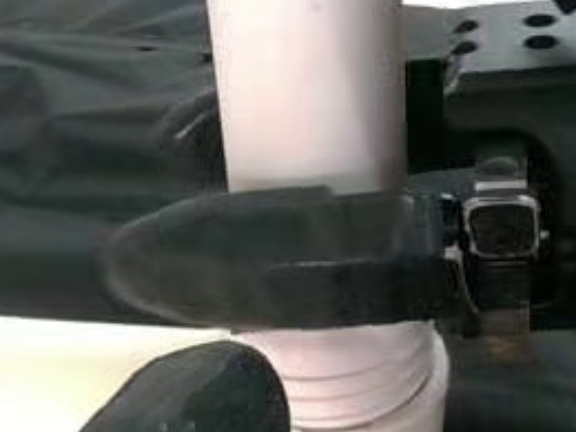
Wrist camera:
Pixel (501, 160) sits 0.158 m from the camera.
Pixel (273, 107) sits 0.174 m from the camera.
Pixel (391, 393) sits 0.203 m from the camera.
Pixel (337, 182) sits 0.177 m from the camera.
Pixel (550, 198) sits 0.159 m from the camera.
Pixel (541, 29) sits 0.168 m from the camera.
